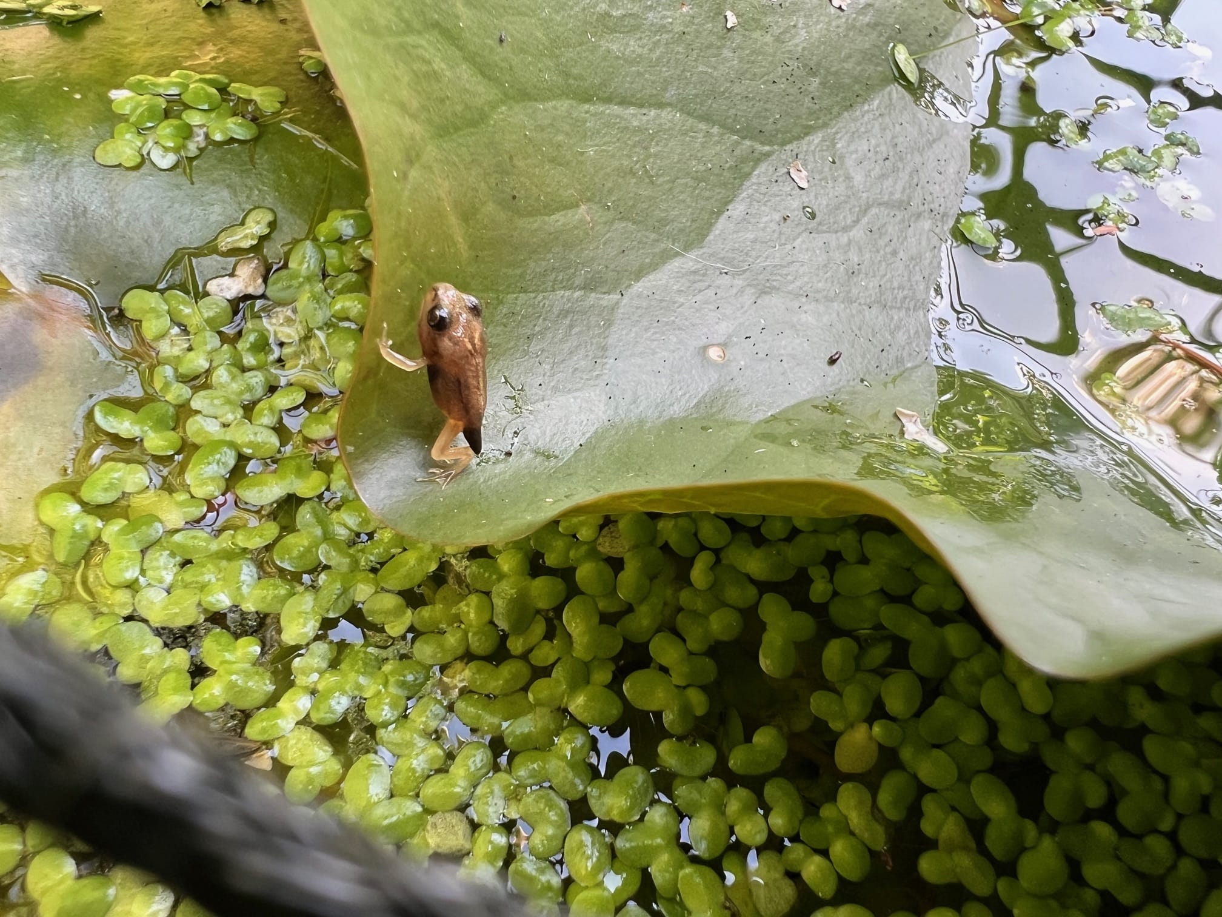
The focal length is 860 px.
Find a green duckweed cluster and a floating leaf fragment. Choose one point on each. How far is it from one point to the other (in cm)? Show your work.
Green duckweed cluster: at (181, 116), depth ≈ 8.0 cm
Floating leaf fragment: at (1135, 318), depth ≈ 6.9 cm
Gap in the image plane ≈ 8.5 cm
Depth gap = 8.0 - 6.9 = 1.1 cm
Distance = √(gap in the image plane² + depth gap²) = √(8.5² + 1.1²) = 8.6 cm
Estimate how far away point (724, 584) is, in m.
0.065
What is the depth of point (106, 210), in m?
0.076
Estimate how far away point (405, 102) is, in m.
0.055
